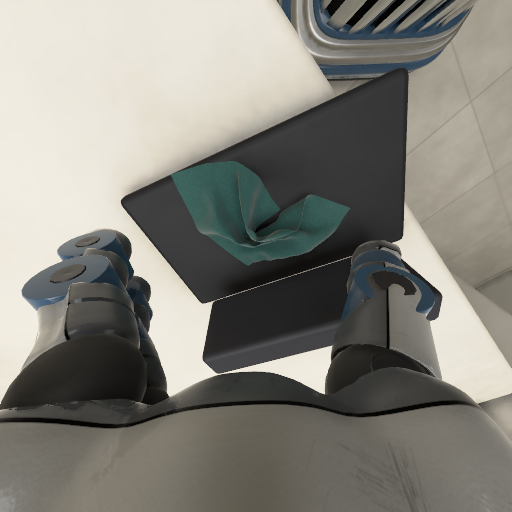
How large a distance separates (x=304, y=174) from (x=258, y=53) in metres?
0.107

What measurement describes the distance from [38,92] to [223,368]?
307 millimetres

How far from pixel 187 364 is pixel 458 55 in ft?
4.439

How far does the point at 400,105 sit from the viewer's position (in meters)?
0.174

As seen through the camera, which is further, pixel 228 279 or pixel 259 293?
pixel 228 279

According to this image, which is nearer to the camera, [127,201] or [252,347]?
[252,347]

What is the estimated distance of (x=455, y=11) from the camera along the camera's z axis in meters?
0.465

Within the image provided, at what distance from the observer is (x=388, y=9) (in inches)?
18.25

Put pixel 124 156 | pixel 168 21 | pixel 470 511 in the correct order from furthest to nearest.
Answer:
pixel 124 156, pixel 168 21, pixel 470 511

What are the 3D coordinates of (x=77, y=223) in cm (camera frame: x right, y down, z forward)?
(-22.2, -4.0, 24.5)

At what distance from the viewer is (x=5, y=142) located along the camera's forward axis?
0.195 meters

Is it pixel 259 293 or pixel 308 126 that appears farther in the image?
pixel 259 293

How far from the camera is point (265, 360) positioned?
0.638 feet

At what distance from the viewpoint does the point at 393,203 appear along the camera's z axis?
224 mm

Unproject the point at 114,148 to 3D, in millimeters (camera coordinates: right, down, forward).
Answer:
(-145, -110, 202)

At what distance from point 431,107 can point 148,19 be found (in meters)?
1.115

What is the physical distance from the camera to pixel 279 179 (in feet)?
0.670

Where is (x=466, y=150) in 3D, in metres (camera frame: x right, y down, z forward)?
(0.963, -0.483, 0.899)

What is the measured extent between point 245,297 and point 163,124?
20.0 centimetres

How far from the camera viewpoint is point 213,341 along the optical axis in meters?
0.202

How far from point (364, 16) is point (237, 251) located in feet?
2.111

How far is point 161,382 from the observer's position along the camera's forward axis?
0.072m

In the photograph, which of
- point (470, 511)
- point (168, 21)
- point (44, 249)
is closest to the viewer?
point (470, 511)
